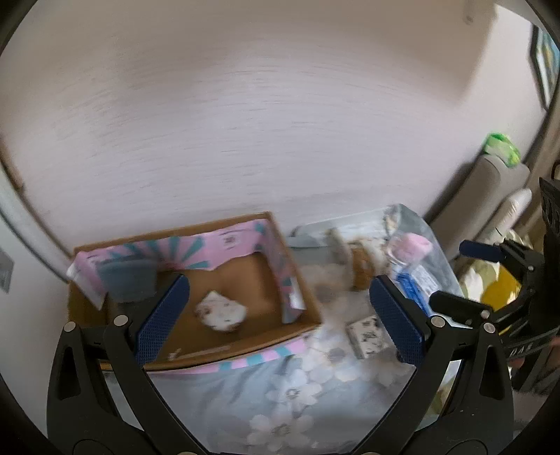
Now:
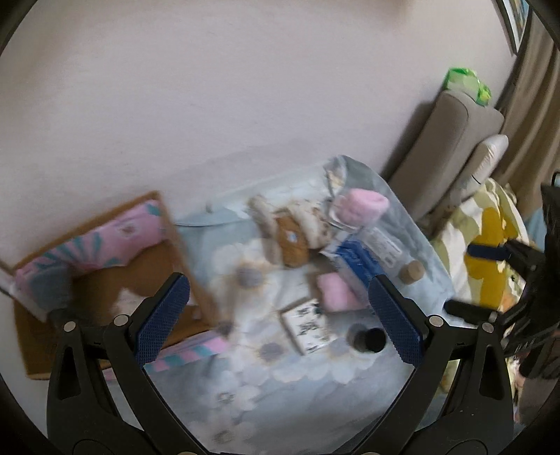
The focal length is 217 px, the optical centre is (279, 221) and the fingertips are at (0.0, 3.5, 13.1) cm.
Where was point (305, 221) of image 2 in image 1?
[374, 254]
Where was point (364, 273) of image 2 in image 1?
[414, 298]
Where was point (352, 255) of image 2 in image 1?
[407, 283]
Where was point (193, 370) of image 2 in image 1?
[268, 368]
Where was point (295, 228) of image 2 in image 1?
[366, 258]
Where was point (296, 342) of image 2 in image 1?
[357, 348]
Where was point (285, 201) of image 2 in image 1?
[353, 236]
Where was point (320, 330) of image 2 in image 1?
[377, 339]
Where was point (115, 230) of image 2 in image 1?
[219, 238]
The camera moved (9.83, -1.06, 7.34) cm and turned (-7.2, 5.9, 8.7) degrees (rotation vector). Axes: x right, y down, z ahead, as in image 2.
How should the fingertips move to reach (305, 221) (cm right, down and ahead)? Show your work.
Match in image 1: (374, 254)
Lens distortion: too large to triangulate
Depth by eye: about 30.8 cm
Right of the camera = (x - centre x) * depth / focal length = (305 - 279) * 30.8 / 217 = 3.7 cm
Down from the camera = (y - centre y) * depth / focal length = (221 - 221) * 30.8 / 217 = 0.0 cm
From the fingertips = (right, down, depth) - fingertips = (3.7, 0.0, 30.8) - (0.0, 3.5, 13.1) = (3.7, -3.5, 17.7) cm
If I closed now, would that point be between the fingertips? no
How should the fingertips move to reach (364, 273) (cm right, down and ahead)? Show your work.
Match in image 1: (414, 298)
Lens distortion: too large to triangulate
Depth by eye: about 26.3 cm
Right of the camera: about 11.2 cm
Down from the camera: about 6.7 cm
From the fingertips = (right, down, depth) - fingertips = (11.2, 6.7, 26.3) - (0.0, 3.5, 13.1) = (11.2, 3.2, 13.2) cm
If I closed now, would that point be between the fingertips? no
